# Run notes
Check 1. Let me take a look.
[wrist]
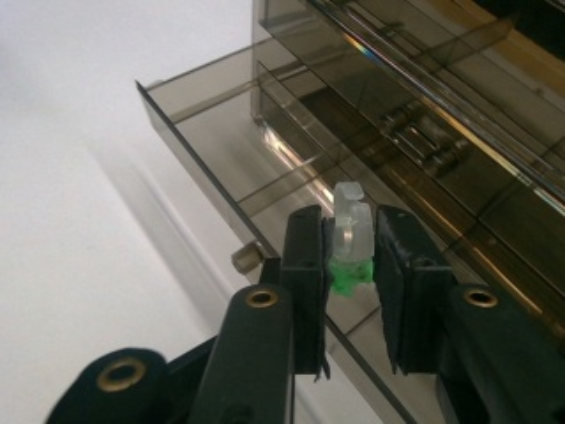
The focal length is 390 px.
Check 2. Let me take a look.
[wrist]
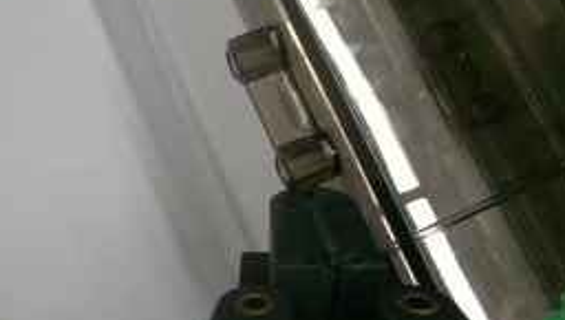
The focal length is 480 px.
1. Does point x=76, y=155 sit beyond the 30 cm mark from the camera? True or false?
false
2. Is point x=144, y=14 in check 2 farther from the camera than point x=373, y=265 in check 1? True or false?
true
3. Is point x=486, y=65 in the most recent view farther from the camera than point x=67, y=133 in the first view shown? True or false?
false
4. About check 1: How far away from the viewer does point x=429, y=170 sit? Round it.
14 cm
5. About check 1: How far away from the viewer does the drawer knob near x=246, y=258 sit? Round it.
16 cm
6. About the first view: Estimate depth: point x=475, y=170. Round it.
14 cm
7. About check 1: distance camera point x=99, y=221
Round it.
22 cm
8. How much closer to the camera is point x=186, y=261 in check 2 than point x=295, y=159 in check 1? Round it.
11 cm
